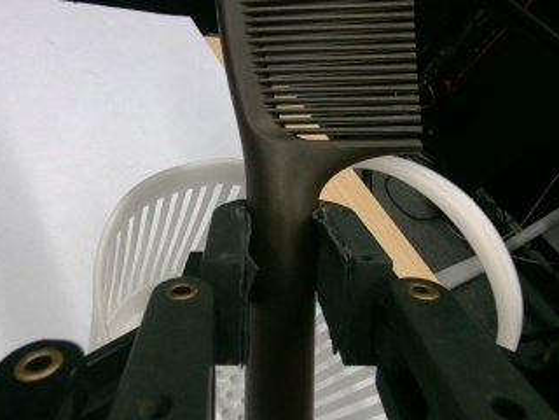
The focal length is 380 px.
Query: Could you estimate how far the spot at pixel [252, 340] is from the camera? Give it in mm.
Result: 89 mm
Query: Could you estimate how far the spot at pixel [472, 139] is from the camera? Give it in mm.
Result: 1380 mm
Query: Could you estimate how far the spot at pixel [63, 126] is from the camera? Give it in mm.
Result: 246 mm
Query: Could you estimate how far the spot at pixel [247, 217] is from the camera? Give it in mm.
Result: 90 mm
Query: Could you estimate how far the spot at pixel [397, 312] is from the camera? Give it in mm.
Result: 67 mm
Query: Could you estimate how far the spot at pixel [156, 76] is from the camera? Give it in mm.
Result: 324 mm
